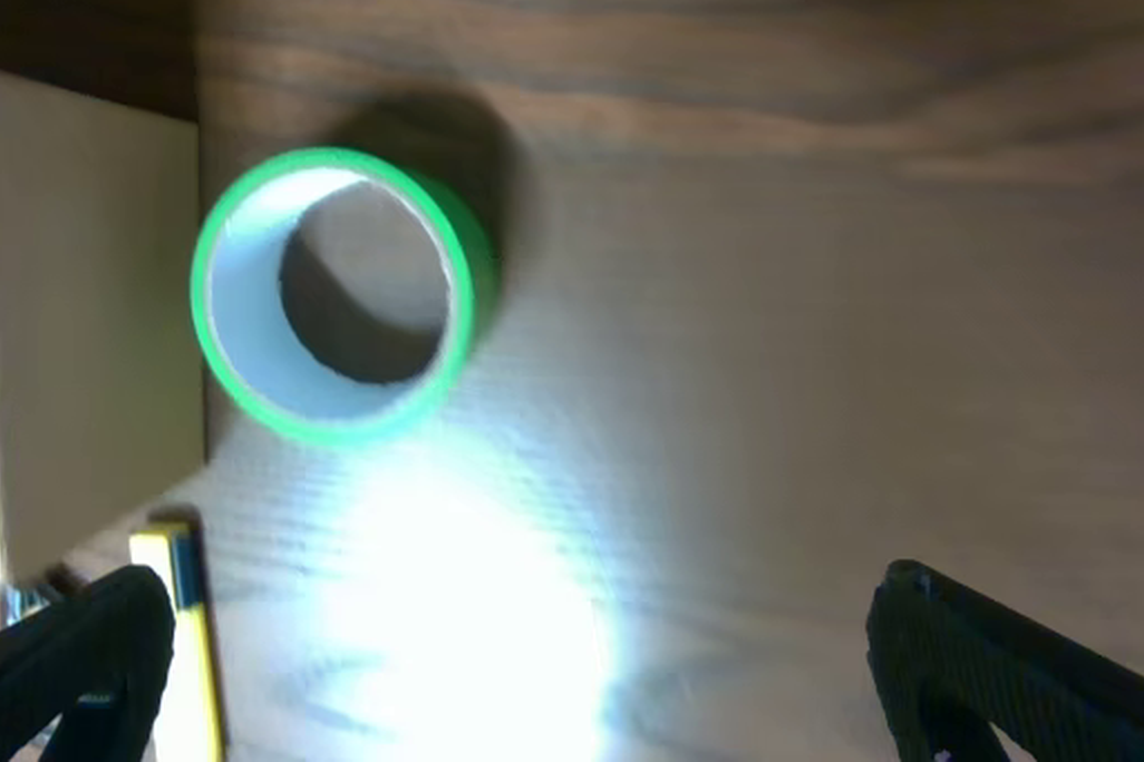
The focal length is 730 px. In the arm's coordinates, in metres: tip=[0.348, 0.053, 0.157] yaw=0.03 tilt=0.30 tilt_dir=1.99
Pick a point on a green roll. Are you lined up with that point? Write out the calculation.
Green roll: pixel (328, 408)
Going straight down, the gripper lands at: (571, 383)
Error right in the picture ≈ -0.080 m
Error up in the picture ≈ -0.005 m
Picture right, in the arm's axes = (cos(yaw), sin(yaw)) = (cos(0.03), sin(0.03)) = (1.000, 0.030)
Picture up, in the arm's axes = (-sin(yaw), cos(yaw)) = (-0.030, 1.000)
Move = error right × picture right + error up × picture up = -0.080 × (1.000, 0.030) + (-0.005) × (-0.030, 1.000) = (-0.080, -0.007) m
New position = tip + move = (0.348, 0.053) + (-0.080, -0.007) = (0.268, 0.046) m
Length of the move = √((-0.080)² + (-0.007)²) = 0.080 m
Lined up (within 0.02 m)? 0.080 ≥ 0.02, so no
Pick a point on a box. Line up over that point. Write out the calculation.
Box: pixel (7, 364)
Going straight down, the gripper lands at: (571, 383)
Error right in the picture ≈ -0.141 m
Error up in the picture ≈ 0.019 m
Picture right, in the arm's axes = (cos(yaw), sin(yaw)) = (cos(0.03), sin(0.03)) = (1.000, 0.030)
Picture up, in the arm's axes = (-sin(yaw), cos(yaw)) = (-0.030, 1.000)
Move = error right × picture right + error up × picture up = -0.141 × (1.000, 0.030) + 0.019 × (-0.030, 1.000) = (-0.142, 0.015) m
New position = tip + move = (0.348, 0.053) + (-0.142, 0.015) = (0.206, 0.068) m
Length of the move = √((-0.142)² + 0.015²) = 0.143 m
Lined up already (within 0.02 m)? 0.143 ≥ 0.02, so no
